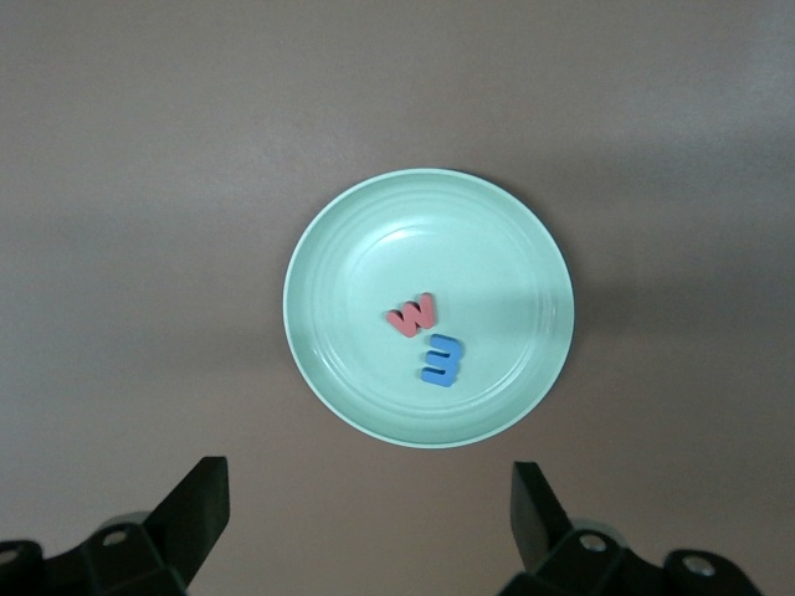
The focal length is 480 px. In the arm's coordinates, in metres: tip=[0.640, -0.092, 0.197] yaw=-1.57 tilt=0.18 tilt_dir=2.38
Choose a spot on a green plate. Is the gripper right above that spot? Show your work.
Green plate: at (445, 235)
Spot straight below the gripper: (420, 331)
Gap right in the picture ~ 0.018 m
Gap up in the picture ~ 0.068 m
Picture right, in the arm's axes = (cos(yaw), sin(yaw)) = (cos(-1.57), sin(-1.57)) = (0.001, -1.000)
Picture up, in the arm's axes = (-sin(yaw), cos(yaw)) = (1.000, 0.001)
Move = gap right * picture right + gap up * picture up = 0.018 * (0.001, -1.000) + 0.068 * (1.000, 0.001) = (0.068, -0.018) m
New position = tip + move = (0.640, -0.092) + (0.068, -0.018) = (0.708, -0.110) m
Length of the move = sqrt(0.068**2 + (-0.018)**2) = 0.070 m
Lined up (within 0.02 m)? 0.070 >= 0.02, so no
